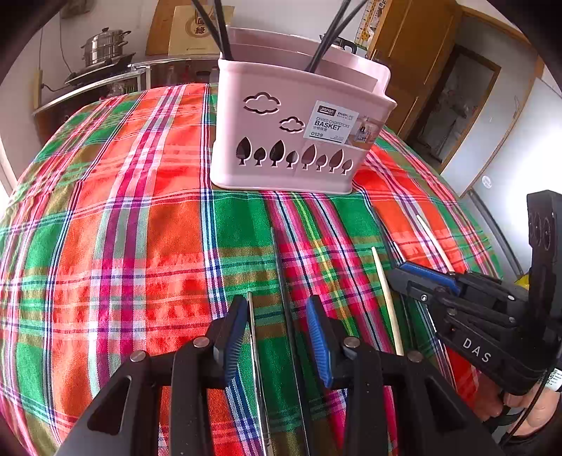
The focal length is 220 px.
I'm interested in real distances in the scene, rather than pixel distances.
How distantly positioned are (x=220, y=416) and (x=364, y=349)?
8.3 cm

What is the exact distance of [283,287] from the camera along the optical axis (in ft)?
0.45

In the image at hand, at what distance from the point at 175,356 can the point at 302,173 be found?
0.573 ft

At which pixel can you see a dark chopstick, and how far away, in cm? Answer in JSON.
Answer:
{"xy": [281, 276], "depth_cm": 14.0}

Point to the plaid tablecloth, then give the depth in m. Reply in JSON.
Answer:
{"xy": [123, 228], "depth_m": 0.131}

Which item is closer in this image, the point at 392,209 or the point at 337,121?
the point at 337,121

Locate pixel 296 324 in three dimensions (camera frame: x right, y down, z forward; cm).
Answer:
(1.1, 4.9, 12.6)

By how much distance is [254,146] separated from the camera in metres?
0.16

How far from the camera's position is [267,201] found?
17.9 cm

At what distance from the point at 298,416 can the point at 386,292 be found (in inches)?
4.39

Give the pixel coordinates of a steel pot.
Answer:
(105,46)

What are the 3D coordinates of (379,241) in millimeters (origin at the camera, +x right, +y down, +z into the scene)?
(95, -4, 186)

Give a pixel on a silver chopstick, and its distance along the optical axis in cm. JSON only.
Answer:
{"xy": [253, 336], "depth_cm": 11.7}

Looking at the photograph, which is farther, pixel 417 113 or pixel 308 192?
pixel 417 113

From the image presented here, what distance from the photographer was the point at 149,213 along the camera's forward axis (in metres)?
0.14

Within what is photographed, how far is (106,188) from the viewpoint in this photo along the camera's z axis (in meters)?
0.15

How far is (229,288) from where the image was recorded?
0.13 metres

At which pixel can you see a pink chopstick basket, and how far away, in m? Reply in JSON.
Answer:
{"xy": [299, 129], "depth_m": 0.151}

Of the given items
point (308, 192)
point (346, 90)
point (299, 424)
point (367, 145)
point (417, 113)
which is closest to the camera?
point (299, 424)

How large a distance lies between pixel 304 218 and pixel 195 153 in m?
0.13

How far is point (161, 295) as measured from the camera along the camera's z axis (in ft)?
0.38

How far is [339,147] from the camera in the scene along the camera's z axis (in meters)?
0.17
